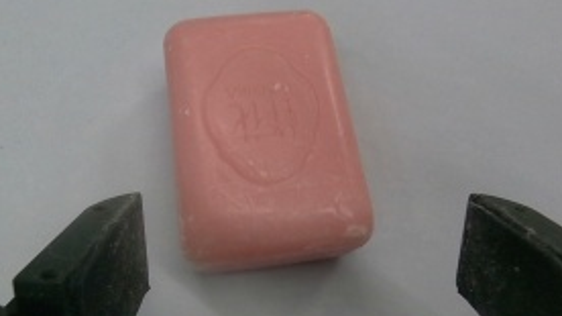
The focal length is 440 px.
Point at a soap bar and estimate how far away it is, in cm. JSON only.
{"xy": [265, 137], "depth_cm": 11.9}
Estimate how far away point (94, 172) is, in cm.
14.6
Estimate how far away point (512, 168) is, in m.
0.15
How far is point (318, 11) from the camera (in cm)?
17.0
